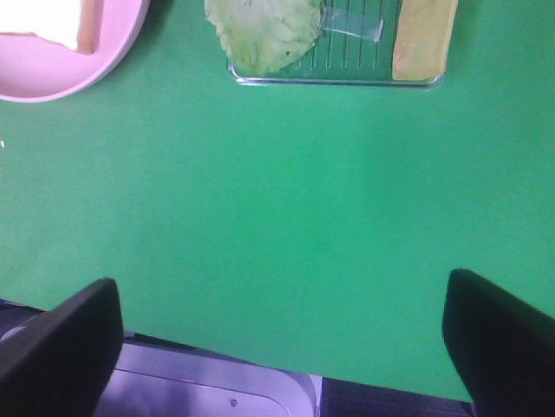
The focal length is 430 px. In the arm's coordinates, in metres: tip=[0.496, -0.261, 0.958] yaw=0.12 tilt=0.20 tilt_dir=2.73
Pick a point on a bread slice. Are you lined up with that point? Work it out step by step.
Bread slice: pixel (66, 22)
Going straight down, the gripper lands at: (319, 161)
Gap right in the image ≈ -0.187 m
Gap up in the image ≈ 0.096 m
Image right, in the arm's axes = (cos(yaw), sin(yaw)) = (cos(0.12), sin(0.12)) = (0.993, 0.120)
Image up, in the arm's axes = (-sin(yaw), cos(yaw)) = (-0.120, 0.993)
Move = gap right * image right + gap up * image up = -0.187 * (0.993, 0.120) + 0.096 * (-0.120, 0.993) = (-0.197, 0.073) m
New position = tip + move = (0.496, -0.261) + (-0.197, 0.073) = (0.299, -0.188) m
Distance to move = sqrt((-0.197)^2 + 0.073^2) = 0.210 m
Lined up (within 0.02 m)? 0.210 >= 0.02, so no
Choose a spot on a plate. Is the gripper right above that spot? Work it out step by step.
Plate: pixel (41, 69)
Going straight down, the gripper lands at: (319, 161)
Gap right in the image ≈ -0.222 m
Gap up in the image ≈ 0.062 m
Image right, in the arm's axes = (cos(yaw), sin(yaw)) = (cos(0.12), sin(0.12)) = (0.993, 0.120)
Image up, in the arm's axes = (-sin(yaw), cos(yaw)) = (-0.120, 0.993)
Move = gap right * image right + gap up * image up = -0.222 * (0.993, 0.120) + 0.062 * (-0.120, 0.993) = (-0.228, 0.035) m
New position = tip + move = (0.496, -0.261) + (-0.228, 0.035) = (0.268, -0.226) m
Distance to move = sqrt((-0.228)^2 + 0.035^2) = 0.231 m
Lined up (within 0.02 m)? 0.231 >= 0.02, so no
